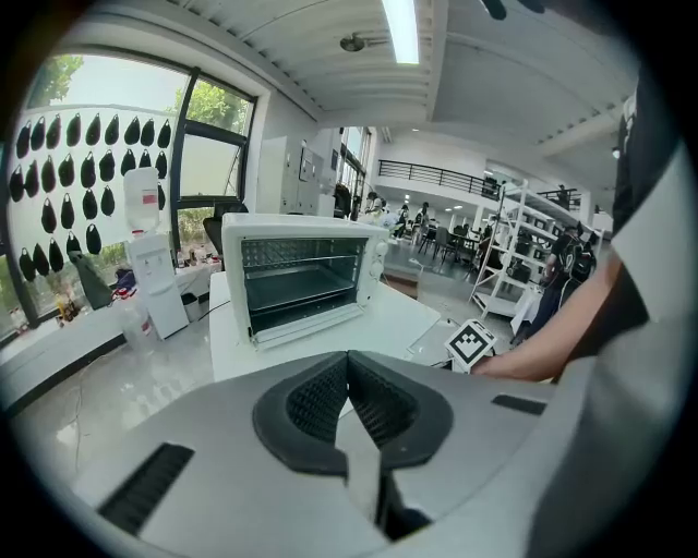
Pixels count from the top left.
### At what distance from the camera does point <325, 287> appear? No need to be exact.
Point <325, 287> sits about 50 centimeters away.

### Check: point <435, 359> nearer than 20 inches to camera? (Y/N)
N

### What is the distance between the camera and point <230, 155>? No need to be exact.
159 centimeters from the camera.

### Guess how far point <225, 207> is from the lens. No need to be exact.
About 124 centimeters.

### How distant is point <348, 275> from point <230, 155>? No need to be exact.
The distance is about 242 centimeters.

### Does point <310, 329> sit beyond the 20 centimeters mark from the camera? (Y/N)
Y

